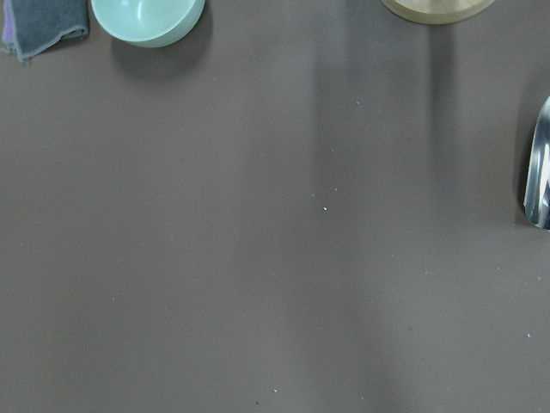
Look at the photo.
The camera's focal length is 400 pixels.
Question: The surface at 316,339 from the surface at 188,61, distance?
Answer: 13.8 inches

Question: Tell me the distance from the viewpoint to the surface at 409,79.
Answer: 16.5 inches

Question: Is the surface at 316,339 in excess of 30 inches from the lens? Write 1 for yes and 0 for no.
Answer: 0

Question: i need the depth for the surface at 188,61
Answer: 18.7 inches

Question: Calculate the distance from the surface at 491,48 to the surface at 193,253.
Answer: 15.0 inches

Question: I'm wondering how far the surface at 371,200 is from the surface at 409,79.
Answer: 5.3 inches

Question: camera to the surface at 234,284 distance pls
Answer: 17.3 inches

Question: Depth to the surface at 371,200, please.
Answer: 16.4 inches

